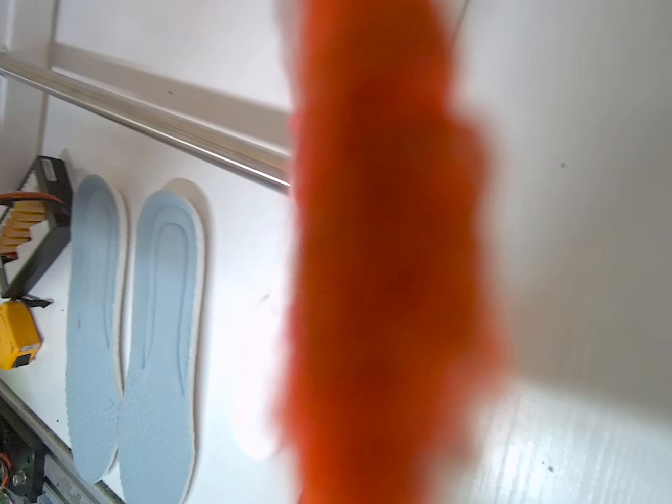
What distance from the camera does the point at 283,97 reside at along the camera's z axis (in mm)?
194

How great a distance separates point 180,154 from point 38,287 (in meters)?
0.232

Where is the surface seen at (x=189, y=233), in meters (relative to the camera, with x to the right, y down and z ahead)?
(-0.098, -0.011, 0.232)

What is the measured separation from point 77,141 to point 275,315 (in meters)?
0.251

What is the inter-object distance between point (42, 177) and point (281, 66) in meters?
0.255

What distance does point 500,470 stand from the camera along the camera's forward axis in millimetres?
142

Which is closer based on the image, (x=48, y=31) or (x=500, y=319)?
(x=500, y=319)

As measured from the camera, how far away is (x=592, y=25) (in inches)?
5.07

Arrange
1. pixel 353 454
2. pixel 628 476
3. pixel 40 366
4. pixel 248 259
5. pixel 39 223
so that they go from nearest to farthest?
pixel 628 476, pixel 353 454, pixel 248 259, pixel 39 223, pixel 40 366

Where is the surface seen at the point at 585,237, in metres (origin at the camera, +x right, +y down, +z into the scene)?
(0.094, -0.005, 0.129)

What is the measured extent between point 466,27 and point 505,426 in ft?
0.521

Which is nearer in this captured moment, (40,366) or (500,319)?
(500,319)

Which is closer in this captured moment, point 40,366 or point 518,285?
point 518,285

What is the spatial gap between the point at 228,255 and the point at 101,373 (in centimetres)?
17.6

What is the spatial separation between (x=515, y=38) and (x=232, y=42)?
157 millimetres

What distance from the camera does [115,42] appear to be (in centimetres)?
27.4

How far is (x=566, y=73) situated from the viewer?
132 mm

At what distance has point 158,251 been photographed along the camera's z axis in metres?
0.249

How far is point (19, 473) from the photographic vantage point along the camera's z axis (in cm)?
34.8

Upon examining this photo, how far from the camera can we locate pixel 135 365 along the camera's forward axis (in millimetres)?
265

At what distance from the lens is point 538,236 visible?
0.136 metres

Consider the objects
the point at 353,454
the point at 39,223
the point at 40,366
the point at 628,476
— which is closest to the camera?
the point at 628,476

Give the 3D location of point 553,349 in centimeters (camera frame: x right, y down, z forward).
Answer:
(8.6, 3.6, 13.3)
